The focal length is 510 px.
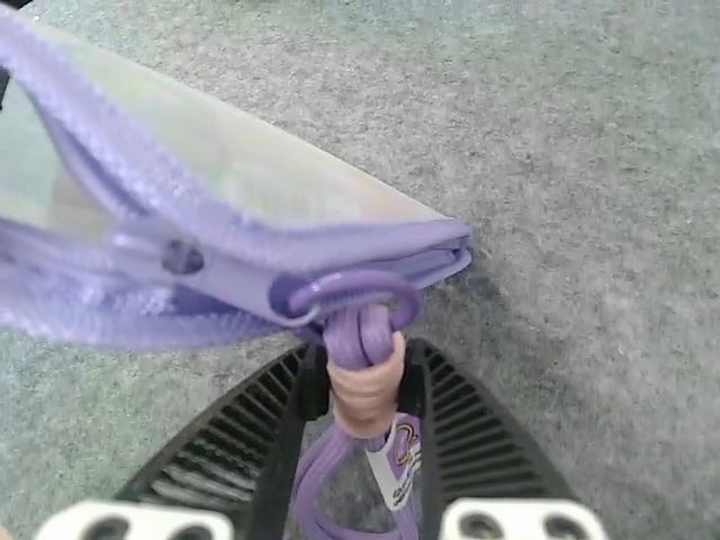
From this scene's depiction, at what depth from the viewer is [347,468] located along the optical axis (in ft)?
0.66

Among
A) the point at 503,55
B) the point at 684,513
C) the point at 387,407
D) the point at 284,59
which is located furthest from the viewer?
the point at 284,59

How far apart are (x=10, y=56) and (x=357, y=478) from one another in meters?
0.17

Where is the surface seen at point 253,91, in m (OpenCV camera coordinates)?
(-0.081, -0.124, 0.352)

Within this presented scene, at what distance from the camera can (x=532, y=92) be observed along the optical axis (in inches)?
11.98

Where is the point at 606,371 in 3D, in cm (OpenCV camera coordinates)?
(9.5, 4.1, 20.6)

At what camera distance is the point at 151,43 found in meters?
0.41

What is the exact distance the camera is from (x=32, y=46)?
0.290 feet

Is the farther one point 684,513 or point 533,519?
point 684,513

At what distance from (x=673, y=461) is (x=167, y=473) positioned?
0.18 metres

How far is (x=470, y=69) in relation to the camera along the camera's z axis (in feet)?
1.07

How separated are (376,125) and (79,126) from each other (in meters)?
0.24

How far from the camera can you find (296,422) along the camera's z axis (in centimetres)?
10.9

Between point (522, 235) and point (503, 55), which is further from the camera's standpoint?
point (503, 55)

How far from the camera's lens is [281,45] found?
1.244 ft

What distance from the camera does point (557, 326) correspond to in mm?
220

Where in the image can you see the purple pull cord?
(358, 339)
